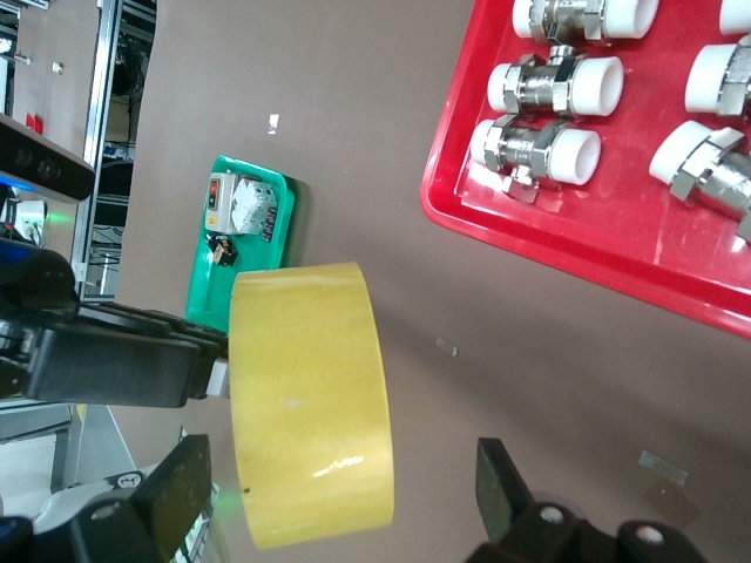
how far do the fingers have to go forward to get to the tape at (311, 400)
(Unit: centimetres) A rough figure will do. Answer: 1 centimeter
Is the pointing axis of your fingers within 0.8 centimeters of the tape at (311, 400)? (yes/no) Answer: no
